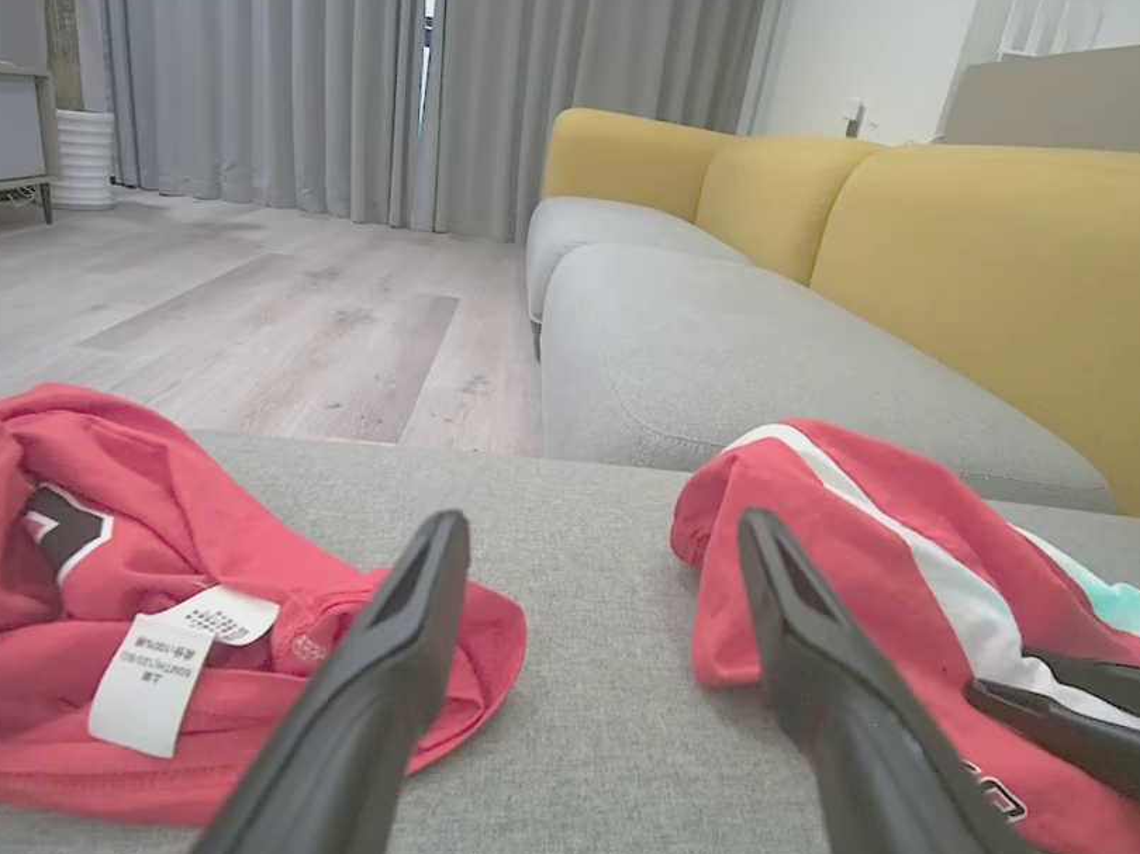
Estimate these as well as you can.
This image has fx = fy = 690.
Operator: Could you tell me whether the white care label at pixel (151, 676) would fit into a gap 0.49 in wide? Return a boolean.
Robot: False
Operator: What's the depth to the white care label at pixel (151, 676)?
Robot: About 17.9 cm.
